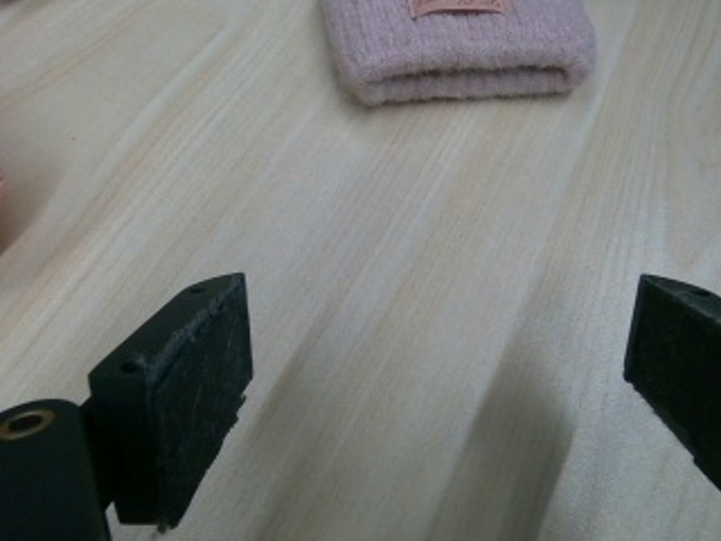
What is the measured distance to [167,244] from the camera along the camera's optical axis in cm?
13.3

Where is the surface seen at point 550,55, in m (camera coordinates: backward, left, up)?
(-0.142, -0.057, 0.064)

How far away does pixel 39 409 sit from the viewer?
0.064m

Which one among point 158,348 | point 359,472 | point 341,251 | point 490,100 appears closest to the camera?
point 158,348

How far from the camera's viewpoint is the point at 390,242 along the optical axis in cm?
13.2

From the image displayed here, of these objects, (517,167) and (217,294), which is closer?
(217,294)

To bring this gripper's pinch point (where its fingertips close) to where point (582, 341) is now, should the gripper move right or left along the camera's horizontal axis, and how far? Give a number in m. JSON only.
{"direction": "right", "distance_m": 0.038}

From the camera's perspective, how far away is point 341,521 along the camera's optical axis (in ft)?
0.344

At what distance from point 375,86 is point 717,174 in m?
0.108

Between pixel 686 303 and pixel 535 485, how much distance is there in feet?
0.182

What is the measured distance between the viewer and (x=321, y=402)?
0.378 ft

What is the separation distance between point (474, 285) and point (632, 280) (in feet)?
0.143

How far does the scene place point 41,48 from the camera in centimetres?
16.2

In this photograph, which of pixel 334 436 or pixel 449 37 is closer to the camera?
pixel 334 436

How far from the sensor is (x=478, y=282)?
0.127m

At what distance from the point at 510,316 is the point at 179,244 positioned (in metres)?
0.089

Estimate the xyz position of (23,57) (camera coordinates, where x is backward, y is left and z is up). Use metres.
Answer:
(-0.160, 0.105, 0.067)

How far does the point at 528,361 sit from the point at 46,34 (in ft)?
0.587

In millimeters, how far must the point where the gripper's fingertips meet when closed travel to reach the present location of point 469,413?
27

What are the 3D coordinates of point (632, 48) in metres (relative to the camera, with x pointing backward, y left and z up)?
(-0.164, -0.095, 0.078)

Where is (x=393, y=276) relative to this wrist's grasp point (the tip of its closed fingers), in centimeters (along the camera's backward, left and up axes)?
(-1.6, 0.9, 0.6)

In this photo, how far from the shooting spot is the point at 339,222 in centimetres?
13.5

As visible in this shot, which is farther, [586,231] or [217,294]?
[586,231]

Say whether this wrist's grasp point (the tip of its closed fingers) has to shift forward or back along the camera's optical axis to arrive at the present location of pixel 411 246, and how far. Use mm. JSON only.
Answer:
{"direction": "forward", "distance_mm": 19}

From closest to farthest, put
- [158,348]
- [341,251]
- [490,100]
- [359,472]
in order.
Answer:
[158,348] < [359,472] < [341,251] < [490,100]

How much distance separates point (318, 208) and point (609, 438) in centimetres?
9.4

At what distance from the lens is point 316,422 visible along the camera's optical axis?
113 mm
